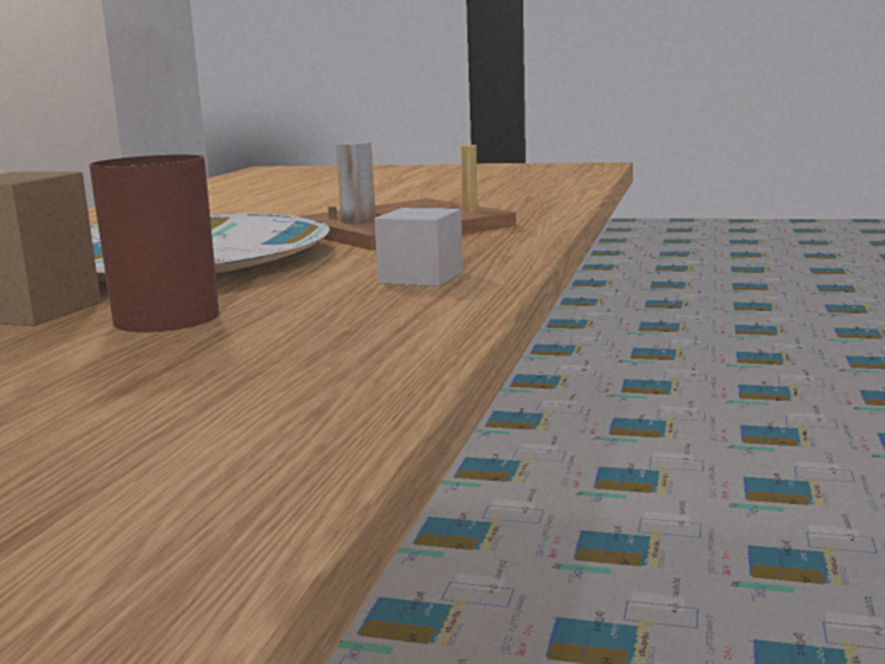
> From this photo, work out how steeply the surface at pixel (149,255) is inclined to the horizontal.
89 deg
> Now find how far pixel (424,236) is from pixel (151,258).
0.182 meters
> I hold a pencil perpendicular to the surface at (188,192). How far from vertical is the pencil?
90 deg
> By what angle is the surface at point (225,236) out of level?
9 deg
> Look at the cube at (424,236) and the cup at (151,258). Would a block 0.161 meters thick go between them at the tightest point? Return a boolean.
false
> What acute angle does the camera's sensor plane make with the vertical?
16 deg
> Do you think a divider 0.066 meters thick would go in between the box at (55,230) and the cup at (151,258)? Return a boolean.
false
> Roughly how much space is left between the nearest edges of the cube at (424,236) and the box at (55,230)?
0.187 meters
